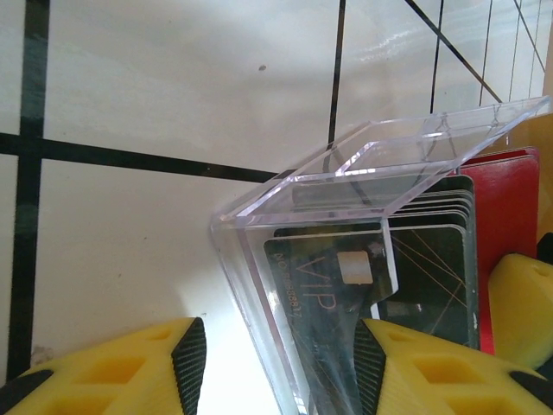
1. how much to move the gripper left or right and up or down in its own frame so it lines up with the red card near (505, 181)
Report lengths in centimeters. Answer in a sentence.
You'd move 7.2 cm right and 3.2 cm up.
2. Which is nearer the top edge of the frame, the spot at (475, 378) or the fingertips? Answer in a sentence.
The fingertips are nearer the top of the frame than the spot at (475, 378).
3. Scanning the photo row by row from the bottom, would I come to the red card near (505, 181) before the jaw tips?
No.
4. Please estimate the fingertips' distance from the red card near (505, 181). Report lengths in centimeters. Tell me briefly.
approx 8.6 cm
